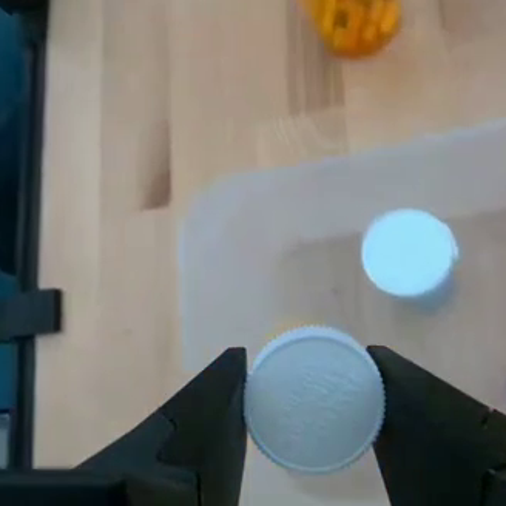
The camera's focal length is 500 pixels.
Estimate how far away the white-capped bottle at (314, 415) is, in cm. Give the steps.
Physical span ≈ 2.7 cm
Endpoints: (314, 326), (314, 474)
Apparent span = 474 − 326 = 148 px
Distance = focal length × physical span ÷ apparent span = 500 × 2.7 ÷ 148 = 9.1 cm
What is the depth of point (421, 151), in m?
0.210
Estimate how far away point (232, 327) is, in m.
0.234
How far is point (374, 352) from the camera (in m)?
0.103
